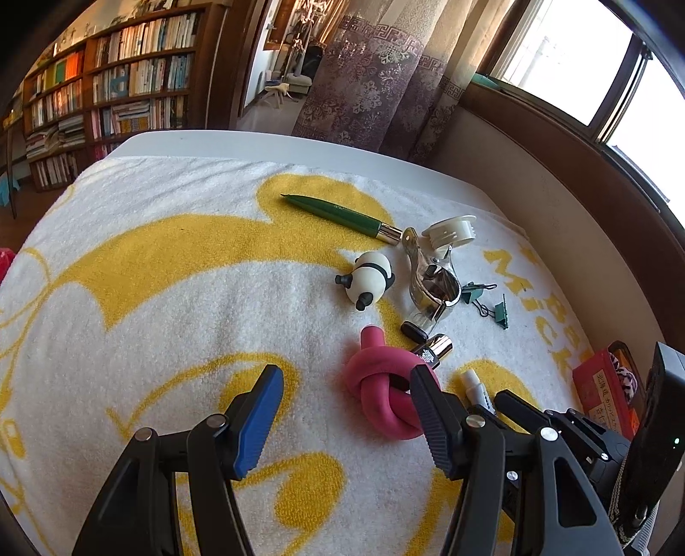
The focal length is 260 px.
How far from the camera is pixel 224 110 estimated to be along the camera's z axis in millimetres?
1131

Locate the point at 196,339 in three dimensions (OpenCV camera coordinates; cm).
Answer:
(-9.1, 2.4, 14.2)

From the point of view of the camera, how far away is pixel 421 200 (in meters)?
0.354

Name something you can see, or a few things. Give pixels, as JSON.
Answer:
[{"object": "pink knotted foam rope", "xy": [381, 398]}]

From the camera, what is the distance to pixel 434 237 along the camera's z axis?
25.8 centimetres

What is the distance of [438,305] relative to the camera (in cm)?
18.6

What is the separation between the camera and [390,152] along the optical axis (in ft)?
2.409

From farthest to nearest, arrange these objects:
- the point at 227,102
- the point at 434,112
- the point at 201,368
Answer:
the point at 227,102 > the point at 434,112 > the point at 201,368

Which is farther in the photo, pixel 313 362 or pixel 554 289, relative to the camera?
pixel 554 289

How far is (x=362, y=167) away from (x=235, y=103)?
1.482m

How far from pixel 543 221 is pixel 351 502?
1.937 ft

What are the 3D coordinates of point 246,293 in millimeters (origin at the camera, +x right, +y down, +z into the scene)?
(-69, -5, 174)

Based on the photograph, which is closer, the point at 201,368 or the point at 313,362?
the point at 201,368

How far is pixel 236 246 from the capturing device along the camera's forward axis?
0.198m

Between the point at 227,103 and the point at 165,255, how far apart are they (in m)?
1.548

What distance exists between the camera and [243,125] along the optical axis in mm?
2030

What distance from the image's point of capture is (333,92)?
551mm

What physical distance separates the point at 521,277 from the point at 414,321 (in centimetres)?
24.1
